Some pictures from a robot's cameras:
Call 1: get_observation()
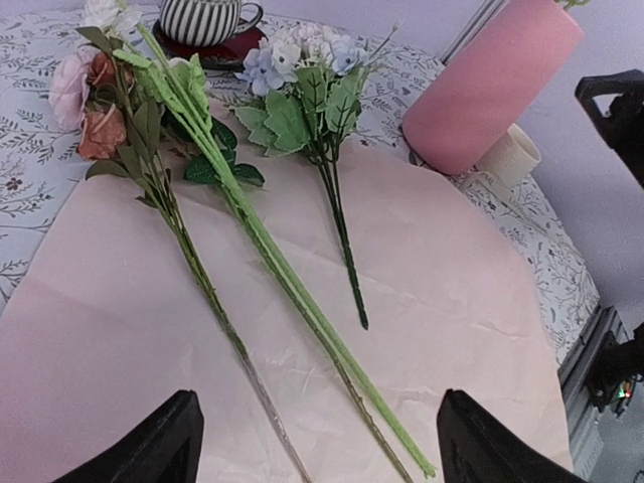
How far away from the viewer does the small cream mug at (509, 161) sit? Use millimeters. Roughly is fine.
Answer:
roughly 465 mm
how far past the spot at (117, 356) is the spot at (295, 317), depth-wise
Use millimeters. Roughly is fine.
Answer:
roughly 68 mm
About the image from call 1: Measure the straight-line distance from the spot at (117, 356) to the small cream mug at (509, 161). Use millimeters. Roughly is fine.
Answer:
roughly 544 mm
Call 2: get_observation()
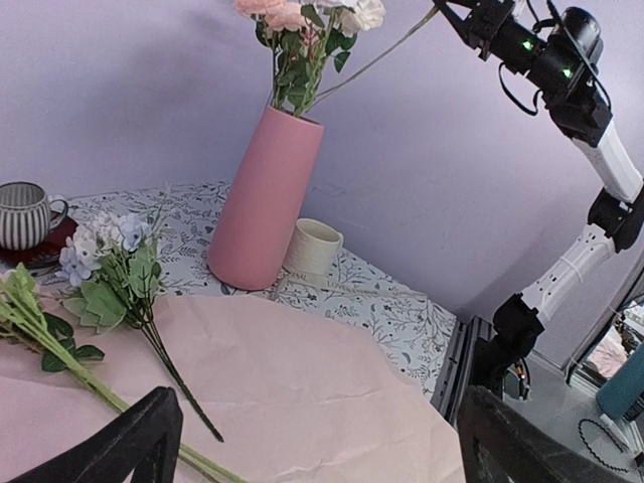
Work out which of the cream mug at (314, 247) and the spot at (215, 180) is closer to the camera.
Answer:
the cream mug at (314, 247)
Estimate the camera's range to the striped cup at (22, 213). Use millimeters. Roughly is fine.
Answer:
roughly 329 mm
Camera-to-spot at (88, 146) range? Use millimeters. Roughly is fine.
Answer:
roughly 525 mm
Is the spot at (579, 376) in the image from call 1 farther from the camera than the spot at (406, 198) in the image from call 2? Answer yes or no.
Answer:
no
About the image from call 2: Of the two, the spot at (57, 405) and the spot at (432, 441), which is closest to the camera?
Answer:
the spot at (57, 405)
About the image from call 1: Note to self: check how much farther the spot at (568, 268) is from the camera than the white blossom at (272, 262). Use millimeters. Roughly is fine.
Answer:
roughly 259 mm
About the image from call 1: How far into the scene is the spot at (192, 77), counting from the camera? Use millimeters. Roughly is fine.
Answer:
roughly 251 mm
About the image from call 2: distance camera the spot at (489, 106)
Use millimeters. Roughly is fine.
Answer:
roughly 664 mm
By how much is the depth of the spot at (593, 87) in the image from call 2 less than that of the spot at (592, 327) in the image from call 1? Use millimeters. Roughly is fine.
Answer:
170 mm
